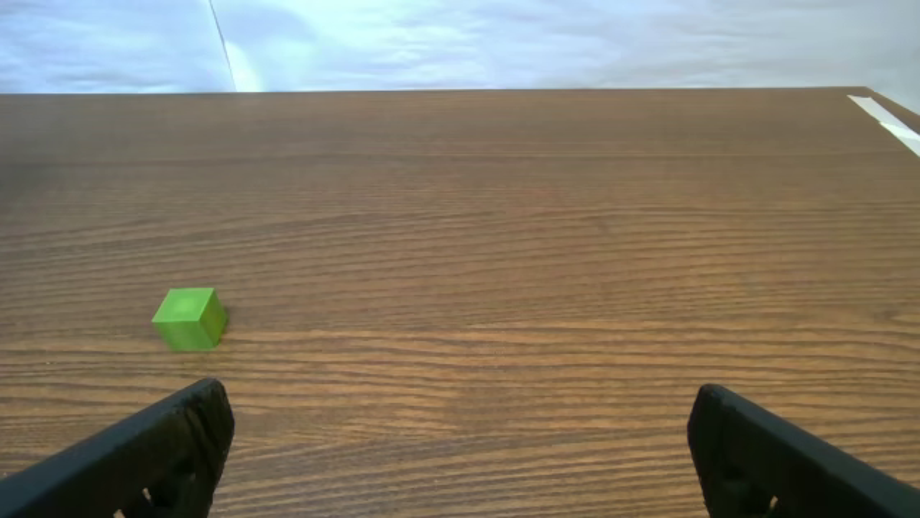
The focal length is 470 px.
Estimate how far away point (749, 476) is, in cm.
7.9
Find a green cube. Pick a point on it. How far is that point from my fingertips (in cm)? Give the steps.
Where the fingertips would meet: pixel (459, 408), depth ≈ 9.9 cm
Green cube: pixel (190, 318), depth ≈ 26.6 cm
Ahead = object depth - fingertip depth = 26.6 - 9.9 = 16.7 cm
Right of the fingertips ≈ -15.2 cm
Down from the fingertips ≈ 0.1 cm
Distance = √(ahead² + right² + down²) = √(16.7² + (-15.2)² + 0.1²) = 22.6 cm
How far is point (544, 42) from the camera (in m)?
0.554
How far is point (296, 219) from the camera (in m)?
0.376
